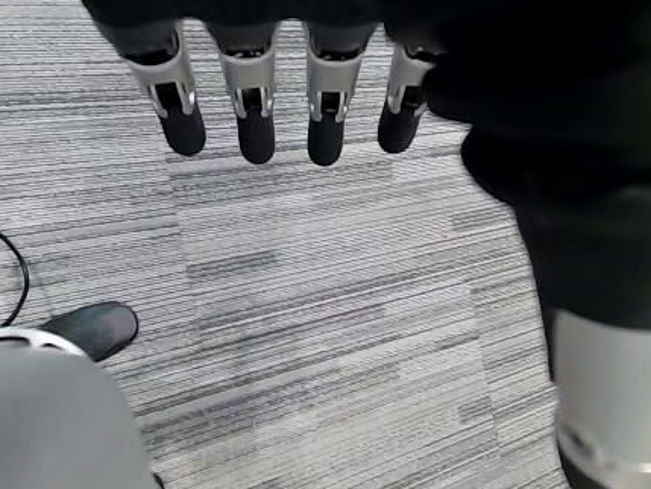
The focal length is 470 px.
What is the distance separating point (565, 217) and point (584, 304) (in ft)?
0.053

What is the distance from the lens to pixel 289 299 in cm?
66.3

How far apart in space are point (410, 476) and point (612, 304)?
750 millimetres

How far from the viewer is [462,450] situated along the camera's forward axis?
30.01 inches

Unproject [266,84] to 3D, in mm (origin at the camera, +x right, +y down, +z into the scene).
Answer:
(-20, -54, 163)

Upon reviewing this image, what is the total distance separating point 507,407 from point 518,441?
6.4 centimetres

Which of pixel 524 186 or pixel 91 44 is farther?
pixel 91 44

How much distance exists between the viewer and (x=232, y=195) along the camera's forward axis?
25.25 inches

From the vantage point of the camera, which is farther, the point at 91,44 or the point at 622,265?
the point at 91,44

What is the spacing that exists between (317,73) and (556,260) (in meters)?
0.109

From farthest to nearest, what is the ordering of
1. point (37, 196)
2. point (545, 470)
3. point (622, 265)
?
point (545, 470) > point (37, 196) > point (622, 265)

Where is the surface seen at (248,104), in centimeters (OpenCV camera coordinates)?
(-2.7, -4.9, 16.9)

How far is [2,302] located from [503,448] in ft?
2.521

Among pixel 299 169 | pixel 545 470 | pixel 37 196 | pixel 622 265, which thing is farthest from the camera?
pixel 545 470

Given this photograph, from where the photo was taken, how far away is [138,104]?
1.986ft

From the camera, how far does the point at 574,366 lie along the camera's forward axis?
0.253 ft

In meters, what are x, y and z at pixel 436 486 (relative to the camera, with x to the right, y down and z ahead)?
(0.175, 0.383, 0.740)

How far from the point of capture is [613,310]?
0.219 ft

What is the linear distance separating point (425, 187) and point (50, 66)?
533 millimetres

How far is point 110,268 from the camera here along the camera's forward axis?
581 mm

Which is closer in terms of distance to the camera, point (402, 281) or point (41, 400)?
point (41, 400)

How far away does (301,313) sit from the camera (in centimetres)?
66.8

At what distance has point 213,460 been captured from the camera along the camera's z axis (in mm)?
612
